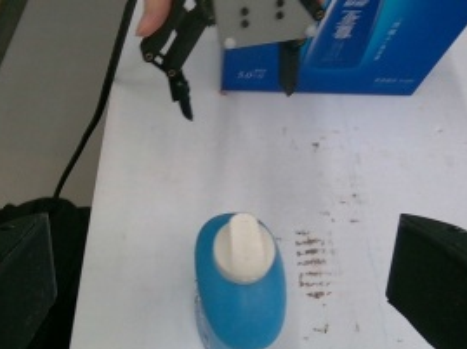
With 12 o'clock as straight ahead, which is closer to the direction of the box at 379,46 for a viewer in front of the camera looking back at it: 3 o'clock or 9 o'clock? 9 o'clock
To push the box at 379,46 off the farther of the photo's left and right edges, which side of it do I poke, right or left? right
